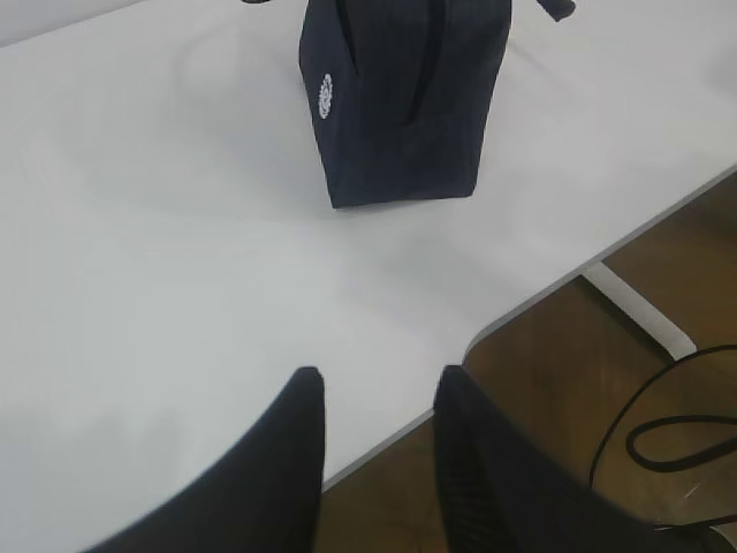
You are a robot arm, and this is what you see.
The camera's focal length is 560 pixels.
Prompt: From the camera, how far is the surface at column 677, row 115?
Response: Roughly 54.4 cm

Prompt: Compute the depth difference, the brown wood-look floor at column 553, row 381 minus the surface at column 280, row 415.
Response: Roughly 99.7 cm

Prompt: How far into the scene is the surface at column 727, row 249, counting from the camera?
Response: Roughly 127.2 cm

